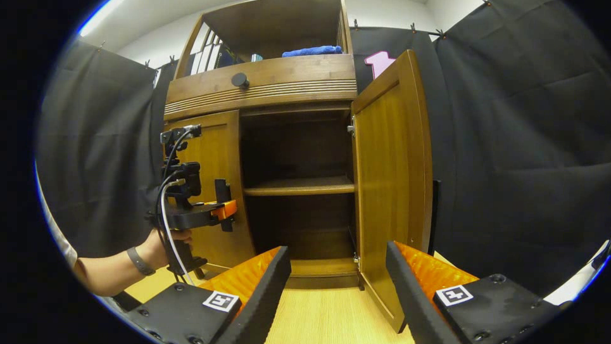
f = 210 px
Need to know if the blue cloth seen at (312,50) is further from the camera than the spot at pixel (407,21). No
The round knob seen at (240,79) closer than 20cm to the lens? No
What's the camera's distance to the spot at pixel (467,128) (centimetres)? It's roughly 78.1cm from the lens.
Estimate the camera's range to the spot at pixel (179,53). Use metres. 1.107m from the camera.
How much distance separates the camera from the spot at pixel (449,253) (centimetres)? 88.7cm or so.
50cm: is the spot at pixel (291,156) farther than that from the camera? Yes
